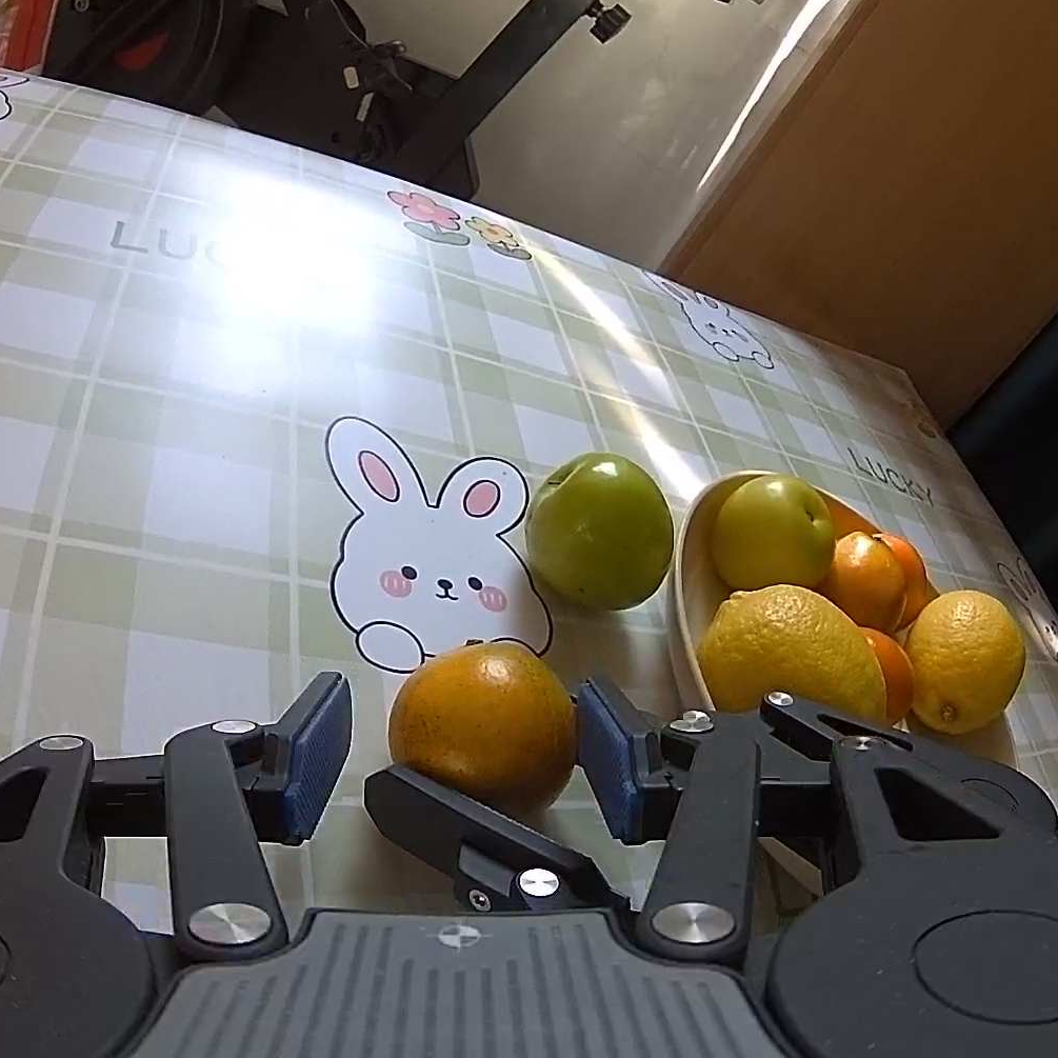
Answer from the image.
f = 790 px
**If the exercise bike located at (163, 15) and the green apple located at (596, 529) traded places, would the exercise bike located at (163, 15) end up to the right or left of the green apple located at (596, 529)? Answer in JSON.**
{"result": "right"}

**Is the exercise bike located at (163, 15) lost if only the right half of the frame is kept? Answer in JSON.**
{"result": "yes"}

**Assuming the green apple located at (596, 529) and the orange located at (479, 718) were identical in real size, which would cover fewer pixels, the green apple located at (596, 529) or the orange located at (479, 718)? Answer in JSON.**
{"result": "the green apple"}

**Cropping steadily from the left border, which object starts losing pixels first: the orange located at (479, 718) or the lemon located at (783, 638)? Answer in JSON.**
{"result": "the orange"}

**After rotating the photo 90 degrees counterclockwise, is the lemon located at (783, 638) lower or higher than the green apple located at (596, 529)? Answer in JSON.**
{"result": "higher"}

